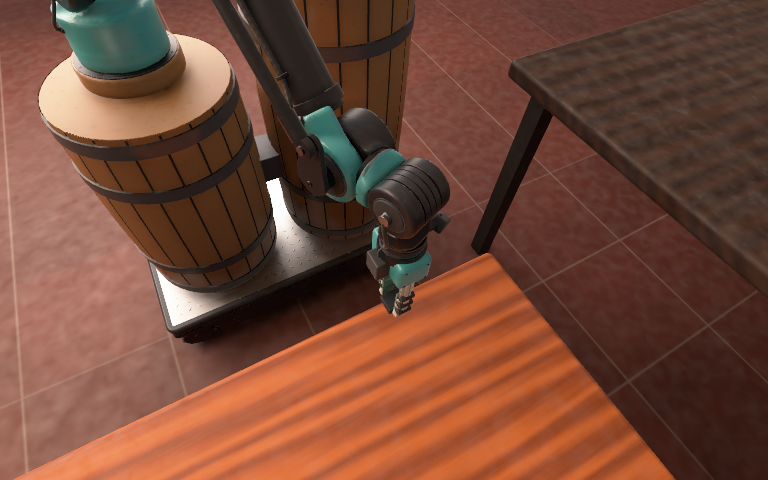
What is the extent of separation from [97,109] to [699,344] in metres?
1.796

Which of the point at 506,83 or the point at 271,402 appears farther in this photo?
the point at 506,83

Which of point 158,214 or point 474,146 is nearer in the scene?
point 158,214

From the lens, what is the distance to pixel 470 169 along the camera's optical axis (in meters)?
1.775

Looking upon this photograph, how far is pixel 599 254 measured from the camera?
1553 millimetres

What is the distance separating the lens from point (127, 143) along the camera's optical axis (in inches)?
28.90

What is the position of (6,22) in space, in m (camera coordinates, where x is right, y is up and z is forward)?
(-2.048, 1.180, 2.223)

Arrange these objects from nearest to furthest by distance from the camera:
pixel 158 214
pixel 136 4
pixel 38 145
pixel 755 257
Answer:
pixel 755 257 < pixel 136 4 < pixel 158 214 < pixel 38 145

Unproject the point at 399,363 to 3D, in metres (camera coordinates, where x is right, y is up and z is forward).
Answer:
(0.030, -0.237, 0.786)

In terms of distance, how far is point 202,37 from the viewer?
88.39 inches

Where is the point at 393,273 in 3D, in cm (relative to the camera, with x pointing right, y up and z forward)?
(1.3, -4.6, 56.0)

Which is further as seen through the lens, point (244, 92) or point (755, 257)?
point (244, 92)

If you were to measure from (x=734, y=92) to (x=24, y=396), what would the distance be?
1972 mm

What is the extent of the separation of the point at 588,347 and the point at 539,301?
0.206 metres

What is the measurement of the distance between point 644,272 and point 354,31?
1363 millimetres

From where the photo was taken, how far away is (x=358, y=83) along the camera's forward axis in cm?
86.5

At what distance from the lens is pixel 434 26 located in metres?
2.449

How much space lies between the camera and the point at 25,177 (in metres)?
1.613

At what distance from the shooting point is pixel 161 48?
2.585ft

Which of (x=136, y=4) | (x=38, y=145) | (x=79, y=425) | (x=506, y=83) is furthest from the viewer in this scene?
(x=506, y=83)

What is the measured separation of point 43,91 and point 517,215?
1.476 meters

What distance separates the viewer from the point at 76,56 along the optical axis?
0.789 metres

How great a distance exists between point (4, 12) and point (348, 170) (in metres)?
2.996
